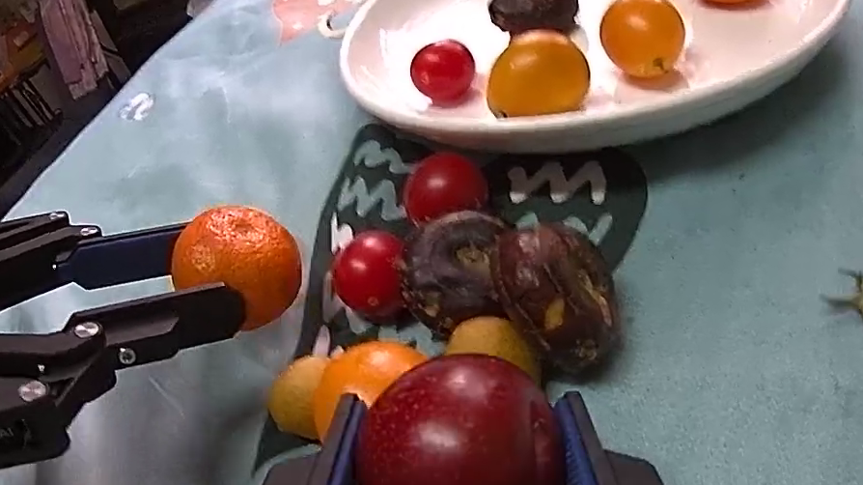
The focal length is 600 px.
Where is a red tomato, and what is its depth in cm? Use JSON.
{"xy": [443, 185], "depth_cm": 20.8}
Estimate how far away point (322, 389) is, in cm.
15.4
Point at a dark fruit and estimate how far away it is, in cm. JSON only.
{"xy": [459, 455], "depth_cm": 9.4}
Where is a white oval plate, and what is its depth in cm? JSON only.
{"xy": [738, 54], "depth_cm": 22.5}
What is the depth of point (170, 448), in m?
0.195
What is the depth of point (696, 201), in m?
0.191
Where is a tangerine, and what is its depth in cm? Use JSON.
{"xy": [234, 245], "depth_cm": 17.7}
